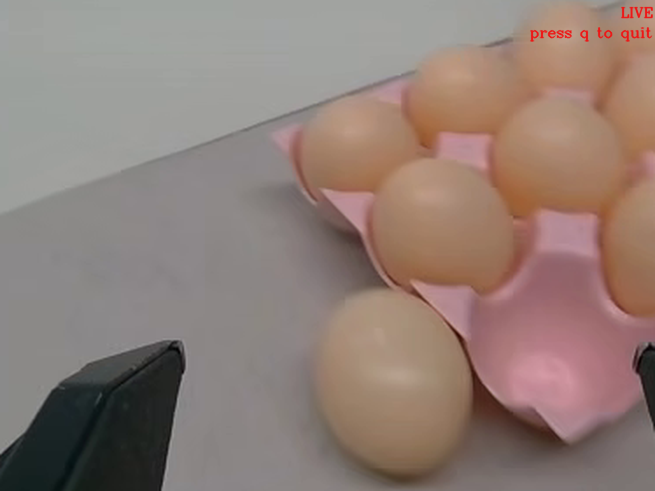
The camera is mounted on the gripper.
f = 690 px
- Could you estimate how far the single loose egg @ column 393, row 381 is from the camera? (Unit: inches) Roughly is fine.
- I'd estimate 6 in.
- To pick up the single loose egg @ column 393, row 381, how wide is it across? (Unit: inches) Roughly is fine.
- About 2 in.
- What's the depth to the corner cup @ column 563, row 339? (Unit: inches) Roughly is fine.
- 8 in from the camera.
